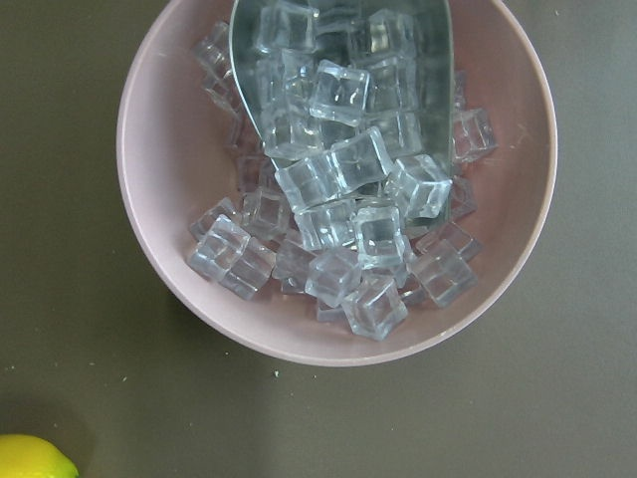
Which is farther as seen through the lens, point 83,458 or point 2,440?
point 83,458

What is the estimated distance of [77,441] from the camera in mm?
301

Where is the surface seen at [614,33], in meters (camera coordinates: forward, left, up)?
(0.314, -0.202, 0.140)

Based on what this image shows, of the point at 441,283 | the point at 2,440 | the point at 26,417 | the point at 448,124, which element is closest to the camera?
the point at 448,124

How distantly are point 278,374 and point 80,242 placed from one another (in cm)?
15.8

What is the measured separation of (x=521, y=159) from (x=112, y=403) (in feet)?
0.95

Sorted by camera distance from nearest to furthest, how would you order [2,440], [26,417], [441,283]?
[441,283], [2,440], [26,417]

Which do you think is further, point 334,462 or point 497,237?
point 334,462

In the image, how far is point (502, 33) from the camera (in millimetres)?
219

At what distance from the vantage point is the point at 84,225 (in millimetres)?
304

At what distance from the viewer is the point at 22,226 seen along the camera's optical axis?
304mm

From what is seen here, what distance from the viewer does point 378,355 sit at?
0.21m

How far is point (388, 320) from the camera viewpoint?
0.754 feet

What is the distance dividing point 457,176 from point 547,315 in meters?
0.12

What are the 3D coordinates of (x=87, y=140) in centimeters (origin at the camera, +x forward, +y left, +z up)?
(30.6, 15.5, 6.4)

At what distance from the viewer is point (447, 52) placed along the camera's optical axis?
20.2 centimetres

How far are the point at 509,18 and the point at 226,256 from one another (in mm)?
177

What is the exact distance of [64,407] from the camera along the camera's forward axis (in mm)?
302

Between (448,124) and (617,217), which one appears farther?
(617,217)

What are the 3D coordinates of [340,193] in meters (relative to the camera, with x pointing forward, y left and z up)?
(0.221, -0.010, 0.021)

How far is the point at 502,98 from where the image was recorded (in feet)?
0.79

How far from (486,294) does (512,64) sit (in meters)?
0.11

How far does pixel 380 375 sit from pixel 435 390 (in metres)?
0.04
